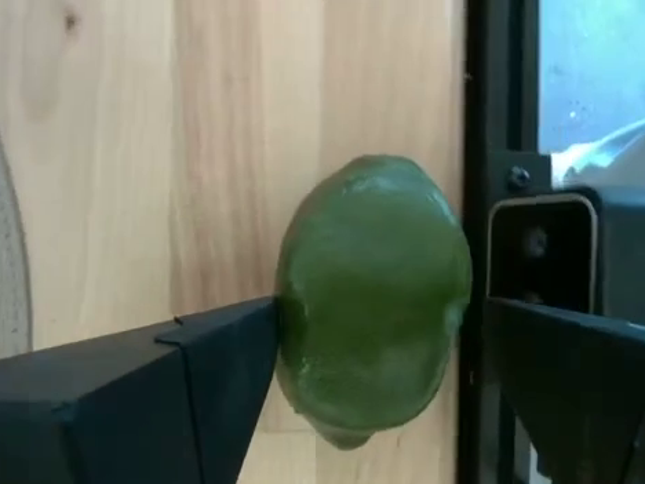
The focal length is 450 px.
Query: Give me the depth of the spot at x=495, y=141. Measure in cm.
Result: Roughly 16.5 centimetres.
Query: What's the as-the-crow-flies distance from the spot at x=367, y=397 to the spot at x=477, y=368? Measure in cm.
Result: Just about 7.5 centimetres.
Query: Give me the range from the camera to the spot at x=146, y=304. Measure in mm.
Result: Approximately 146 millimetres.
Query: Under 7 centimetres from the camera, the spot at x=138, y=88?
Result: No.
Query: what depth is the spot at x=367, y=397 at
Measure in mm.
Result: Depth: 101 millimetres.
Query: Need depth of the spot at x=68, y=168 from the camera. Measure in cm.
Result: Somewhere near 14.3 centimetres.
